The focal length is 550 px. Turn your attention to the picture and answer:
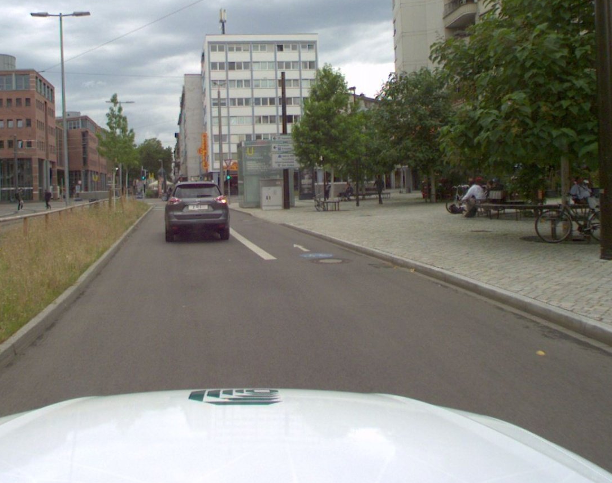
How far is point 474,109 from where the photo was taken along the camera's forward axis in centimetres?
1255

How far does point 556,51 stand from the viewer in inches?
431

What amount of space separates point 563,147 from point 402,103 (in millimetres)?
21979

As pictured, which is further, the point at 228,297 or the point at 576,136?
the point at 576,136

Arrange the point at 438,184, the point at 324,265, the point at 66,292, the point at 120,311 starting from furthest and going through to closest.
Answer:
the point at 438,184, the point at 324,265, the point at 66,292, the point at 120,311

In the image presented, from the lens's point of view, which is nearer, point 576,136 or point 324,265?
point 324,265

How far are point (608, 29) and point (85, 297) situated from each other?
36.2ft

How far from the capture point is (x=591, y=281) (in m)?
8.23

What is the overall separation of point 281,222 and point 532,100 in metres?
12.5

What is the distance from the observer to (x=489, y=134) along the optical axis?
451 inches

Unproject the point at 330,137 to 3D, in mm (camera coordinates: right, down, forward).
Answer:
(1126, -5592, 29708)

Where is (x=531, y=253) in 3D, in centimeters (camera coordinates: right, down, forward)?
(408, 18, 1104)

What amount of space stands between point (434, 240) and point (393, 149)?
62.0 feet

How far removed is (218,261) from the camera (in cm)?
1122

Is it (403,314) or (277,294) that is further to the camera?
(277,294)

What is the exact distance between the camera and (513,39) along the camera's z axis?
1115cm

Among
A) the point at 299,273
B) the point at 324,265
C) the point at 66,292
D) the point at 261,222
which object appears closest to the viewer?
the point at 66,292

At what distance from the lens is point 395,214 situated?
2543cm

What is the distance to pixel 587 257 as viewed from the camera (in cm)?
1051

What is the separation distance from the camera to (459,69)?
1322 cm

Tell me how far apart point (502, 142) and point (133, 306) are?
8.10 meters

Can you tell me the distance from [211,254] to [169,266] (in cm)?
205

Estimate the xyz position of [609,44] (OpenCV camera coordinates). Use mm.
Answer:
(5879, -3884, 11483)
